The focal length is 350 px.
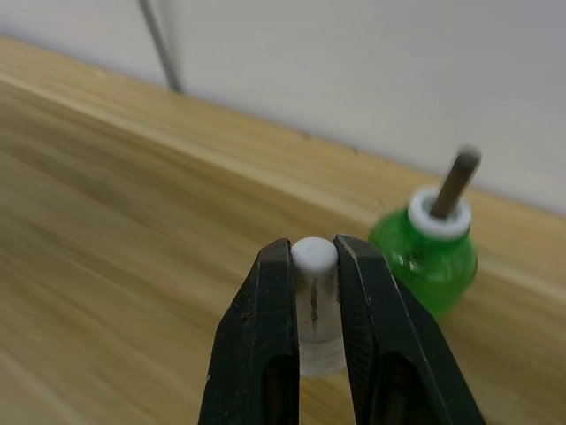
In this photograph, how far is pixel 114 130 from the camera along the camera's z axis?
289 millimetres

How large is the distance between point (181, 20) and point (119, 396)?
0.27m

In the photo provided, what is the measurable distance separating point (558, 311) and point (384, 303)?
167mm

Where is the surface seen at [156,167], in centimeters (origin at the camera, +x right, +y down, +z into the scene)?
(-9.3, -3.1, 25.6)

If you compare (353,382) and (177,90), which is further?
(177,90)

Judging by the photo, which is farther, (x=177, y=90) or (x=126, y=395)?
(x=177, y=90)

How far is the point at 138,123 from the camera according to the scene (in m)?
0.29

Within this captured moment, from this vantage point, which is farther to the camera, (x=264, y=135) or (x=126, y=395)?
(x=264, y=135)

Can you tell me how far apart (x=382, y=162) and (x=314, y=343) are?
0.18m

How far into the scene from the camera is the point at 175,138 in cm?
27.8

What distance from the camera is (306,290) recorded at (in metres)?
0.09

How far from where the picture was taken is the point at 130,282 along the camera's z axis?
0.639ft

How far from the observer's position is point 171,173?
0.825 ft

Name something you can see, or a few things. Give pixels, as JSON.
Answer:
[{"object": "green bottle", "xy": [426, 253]}]

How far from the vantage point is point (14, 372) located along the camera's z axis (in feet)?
0.55

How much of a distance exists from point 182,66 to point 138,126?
7.0cm

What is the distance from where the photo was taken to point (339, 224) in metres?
0.22

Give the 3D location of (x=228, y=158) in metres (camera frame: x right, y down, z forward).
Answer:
(-0.040, -0.039, 0.261)
